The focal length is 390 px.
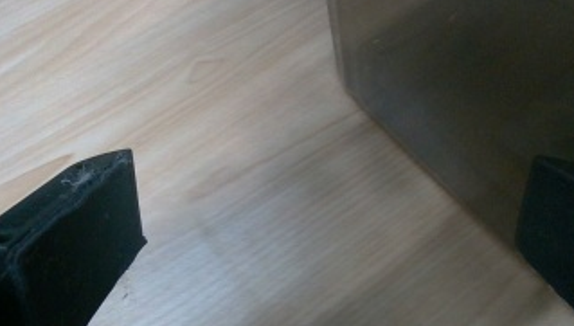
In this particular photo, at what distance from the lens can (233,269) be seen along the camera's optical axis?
0.149 metres

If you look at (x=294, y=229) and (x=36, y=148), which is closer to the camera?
(x=294, y=229)

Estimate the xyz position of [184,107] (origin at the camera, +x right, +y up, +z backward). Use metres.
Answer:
(-0.049, 0.027, -0.188)

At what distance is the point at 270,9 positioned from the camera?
0.213m

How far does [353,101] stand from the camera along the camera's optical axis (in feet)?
0.582

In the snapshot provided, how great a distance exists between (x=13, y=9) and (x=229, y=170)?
0.188 m

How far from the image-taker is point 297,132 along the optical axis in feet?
0.571

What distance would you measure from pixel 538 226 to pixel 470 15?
0.049 meters

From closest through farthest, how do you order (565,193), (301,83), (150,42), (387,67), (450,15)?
(565,193) → (450,15) → (387,67) → (301,83) → (150,42)

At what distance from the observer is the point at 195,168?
17.1cm

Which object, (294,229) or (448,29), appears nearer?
(448,29)

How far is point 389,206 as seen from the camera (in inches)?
6.03

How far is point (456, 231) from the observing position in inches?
5.73

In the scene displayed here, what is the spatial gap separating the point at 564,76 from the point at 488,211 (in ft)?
0.226

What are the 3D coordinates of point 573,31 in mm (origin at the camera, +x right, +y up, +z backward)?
(54, 25, -72)

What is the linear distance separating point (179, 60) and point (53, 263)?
6.26 inches

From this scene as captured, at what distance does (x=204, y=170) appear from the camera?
17.0 centimetres

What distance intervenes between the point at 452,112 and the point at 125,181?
9.1 cm

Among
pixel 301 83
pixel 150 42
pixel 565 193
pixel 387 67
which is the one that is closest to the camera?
pixel 565 193

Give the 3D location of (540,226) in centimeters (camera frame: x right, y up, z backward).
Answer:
(5.2, -1.3, -7.9)

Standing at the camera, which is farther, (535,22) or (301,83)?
(301,83)

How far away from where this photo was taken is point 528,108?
9.0 centimetres

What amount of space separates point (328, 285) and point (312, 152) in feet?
0.182
